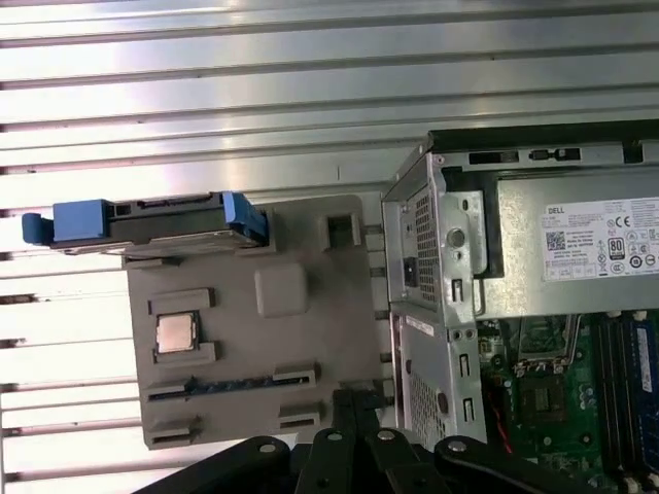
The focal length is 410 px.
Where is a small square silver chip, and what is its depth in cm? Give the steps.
Pixel: (177, 328)
Opposite edges: (157, 333), (196, 333)
Size in the image = 196 - 157 = 39 px
True size ≈ 3.4 cm
Distance from the camera = focal length · true size / size in the image = 410 · 3.4 / 39 = 35.7 cm
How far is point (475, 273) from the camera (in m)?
0.209
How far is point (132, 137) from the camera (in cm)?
38.0
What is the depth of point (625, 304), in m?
0.222
